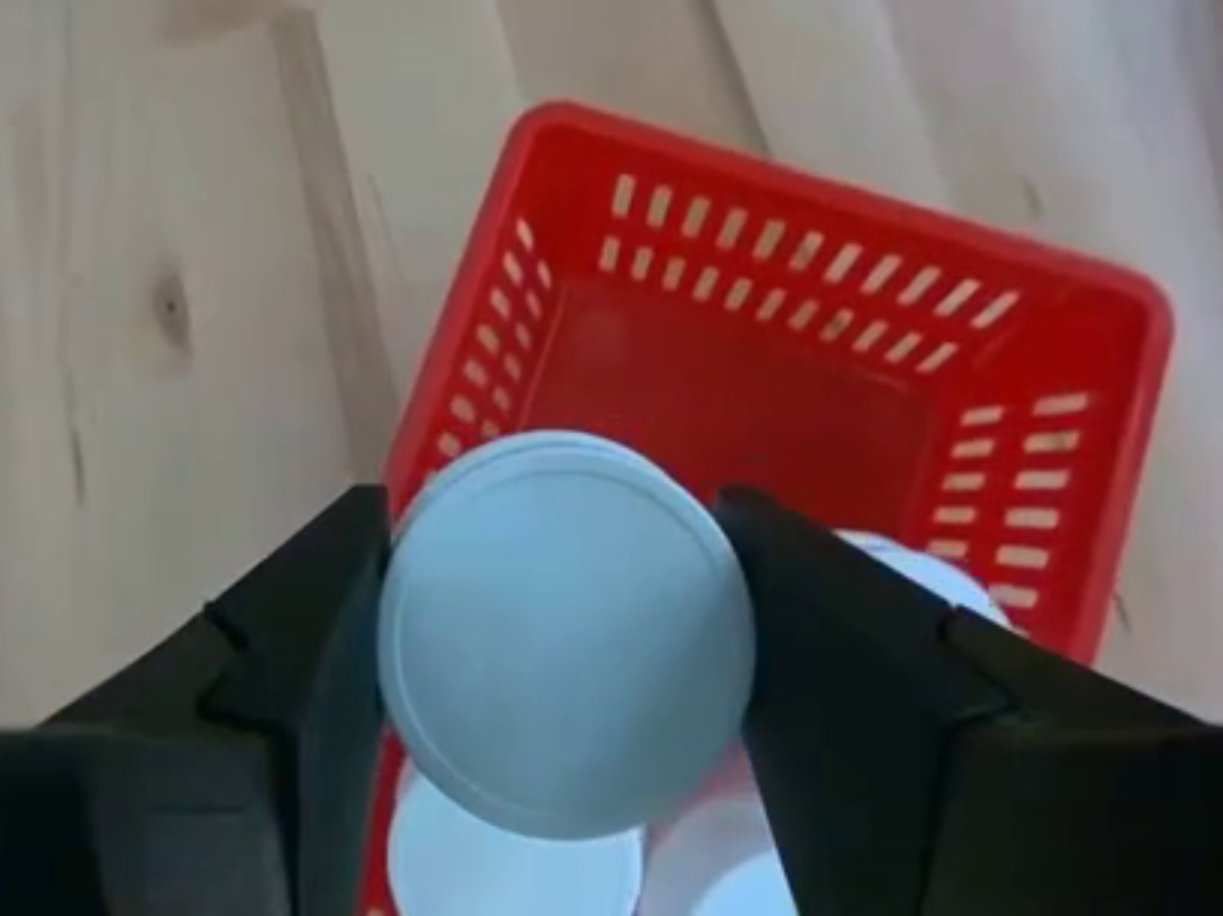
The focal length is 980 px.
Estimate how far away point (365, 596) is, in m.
0.087
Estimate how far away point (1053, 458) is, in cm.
16.7
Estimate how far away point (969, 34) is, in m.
0.227
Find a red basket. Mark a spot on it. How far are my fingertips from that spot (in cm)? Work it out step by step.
Where the fingertips would meet: pixel (573, 537), depth ≈ 10.9 cm
Red basket: pixel (839, 349), depth ≈ 21.0 cm
Ahead = object depth - fingertip depth = 21.0 - 10.9 = 10.1 cm
Right of the fingertips ≈ 6.7 cm
Down from the fingertips ≈ -2.3 cm
Total distance = √(ahead² + right² + down²) = √(10.1² + 6.7² + (-2.3)²) = 12.3 cm
